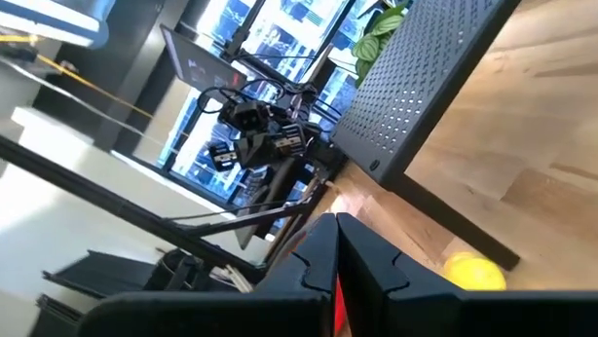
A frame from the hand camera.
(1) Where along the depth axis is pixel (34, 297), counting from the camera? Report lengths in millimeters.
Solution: I'd say 2953 mm.
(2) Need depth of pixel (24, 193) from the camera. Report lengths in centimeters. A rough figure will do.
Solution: I'd say 335 cm.
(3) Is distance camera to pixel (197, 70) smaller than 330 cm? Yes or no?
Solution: yes
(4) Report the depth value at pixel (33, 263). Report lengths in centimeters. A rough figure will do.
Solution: About 310 cm from the camera.
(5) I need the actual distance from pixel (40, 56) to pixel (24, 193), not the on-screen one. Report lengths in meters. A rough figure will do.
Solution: About 1.51 m, straight-line.
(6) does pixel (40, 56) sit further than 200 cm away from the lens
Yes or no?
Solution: yes
